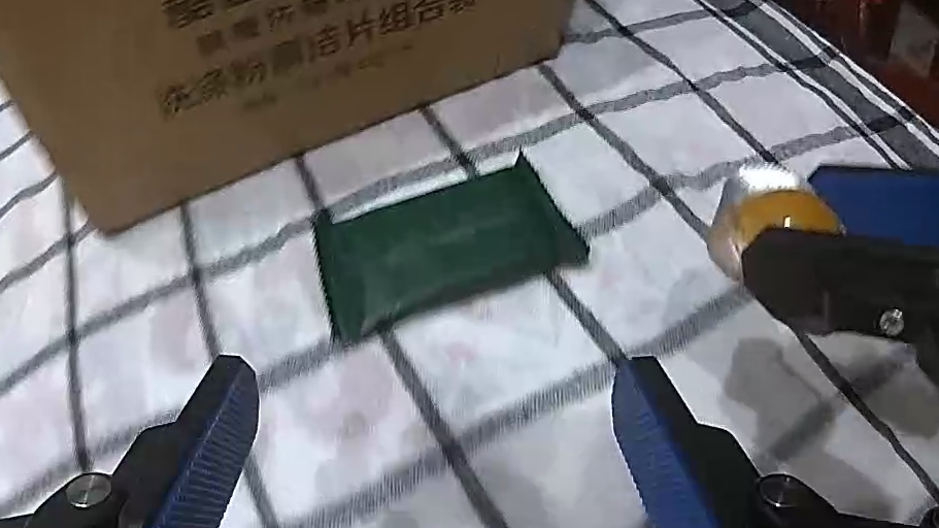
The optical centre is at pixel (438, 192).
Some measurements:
in camera coordinates (x right, y down, z forward), what is the position of the cup? use meters.

(0.075, 0.002, 0.128)

Find the flat dark green snack packet in the camera frame (x right, y down, z forward) and report its coordinates in meters.

(0.004, 0.016, 0.221)

